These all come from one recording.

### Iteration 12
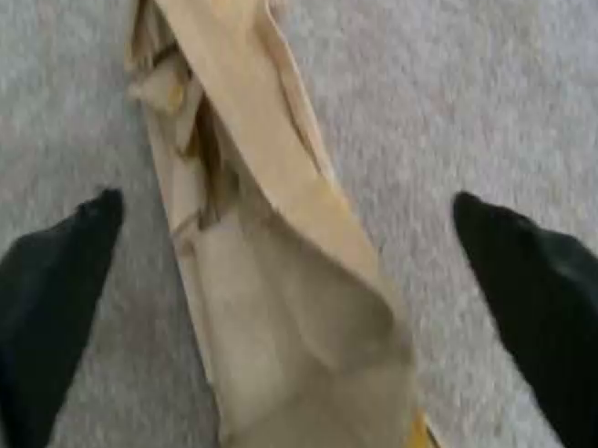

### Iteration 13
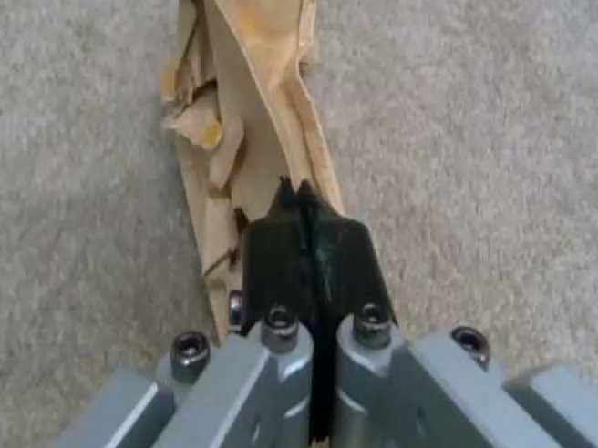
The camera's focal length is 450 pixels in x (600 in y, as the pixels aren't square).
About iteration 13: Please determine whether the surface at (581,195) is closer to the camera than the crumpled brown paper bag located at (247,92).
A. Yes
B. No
B.
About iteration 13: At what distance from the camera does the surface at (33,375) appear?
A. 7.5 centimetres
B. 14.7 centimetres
B.
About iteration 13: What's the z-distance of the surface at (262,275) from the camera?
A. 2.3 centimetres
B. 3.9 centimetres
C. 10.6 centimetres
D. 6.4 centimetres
C.
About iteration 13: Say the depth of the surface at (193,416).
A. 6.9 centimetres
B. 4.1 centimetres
A.
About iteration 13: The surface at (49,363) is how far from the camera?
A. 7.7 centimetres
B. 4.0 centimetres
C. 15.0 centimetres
C.
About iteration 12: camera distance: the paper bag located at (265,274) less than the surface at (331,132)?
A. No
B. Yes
B.
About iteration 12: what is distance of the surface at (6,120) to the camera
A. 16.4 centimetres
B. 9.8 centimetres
A.
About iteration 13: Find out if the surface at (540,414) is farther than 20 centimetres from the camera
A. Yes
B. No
B.
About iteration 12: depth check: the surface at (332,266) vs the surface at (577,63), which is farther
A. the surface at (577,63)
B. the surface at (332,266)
A.
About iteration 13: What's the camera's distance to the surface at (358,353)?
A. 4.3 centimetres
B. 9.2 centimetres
B.
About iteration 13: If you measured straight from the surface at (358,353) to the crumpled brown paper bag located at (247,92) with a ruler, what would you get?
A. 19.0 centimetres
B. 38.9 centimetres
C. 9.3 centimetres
C.
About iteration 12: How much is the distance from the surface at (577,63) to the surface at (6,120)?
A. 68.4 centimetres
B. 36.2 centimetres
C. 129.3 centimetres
B.
